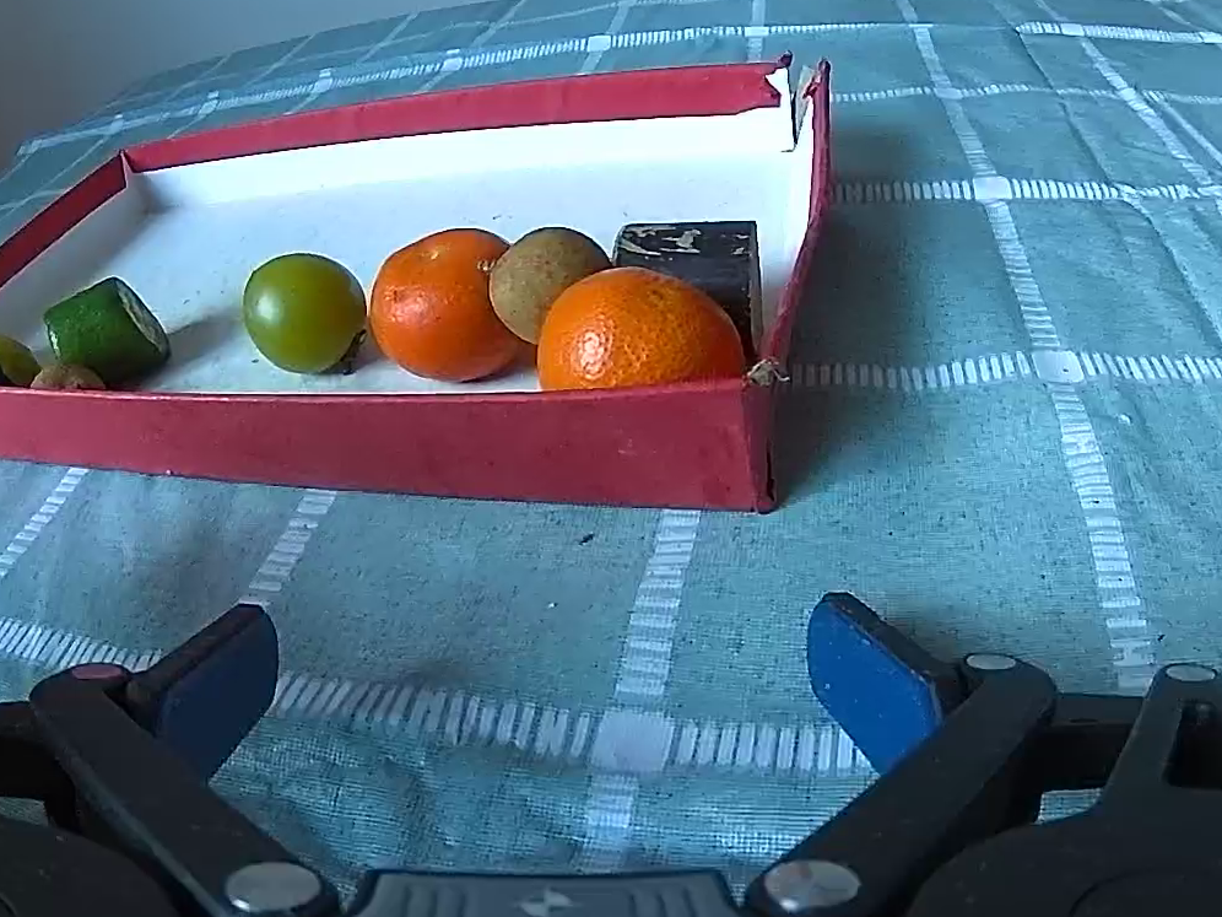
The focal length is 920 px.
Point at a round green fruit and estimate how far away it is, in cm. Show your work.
Position in the image: (302, 309)
Endpoints: (304, 252), (304, 375)
Apparent size = 375 - 252 = 123 px
Physical size ≈ 3.5 cm
Depth = focal length · physical size / apparent size = 920 · 3.5 / 123 = 26.2 cm
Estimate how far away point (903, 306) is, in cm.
23.8
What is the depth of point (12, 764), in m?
0.077
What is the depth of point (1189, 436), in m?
0.173
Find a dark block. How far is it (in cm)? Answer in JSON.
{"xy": [695, 260], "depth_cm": 21.4}
